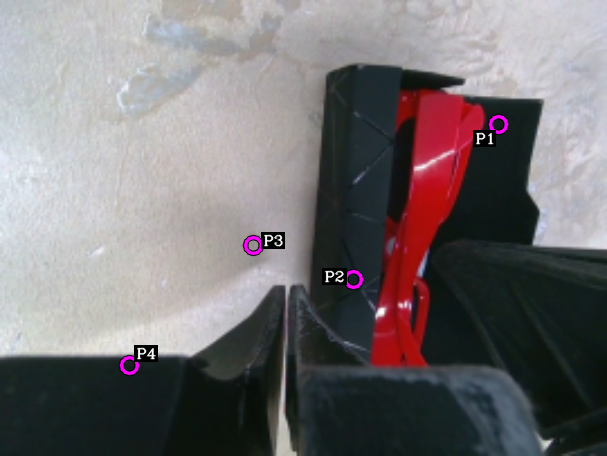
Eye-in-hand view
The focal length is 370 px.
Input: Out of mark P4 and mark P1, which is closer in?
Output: mark P4
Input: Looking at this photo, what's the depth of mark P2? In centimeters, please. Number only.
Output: 15.5
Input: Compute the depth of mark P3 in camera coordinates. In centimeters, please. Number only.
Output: 16.5
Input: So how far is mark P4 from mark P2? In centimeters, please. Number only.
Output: 12.7
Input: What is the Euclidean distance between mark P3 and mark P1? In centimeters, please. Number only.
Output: 12.7
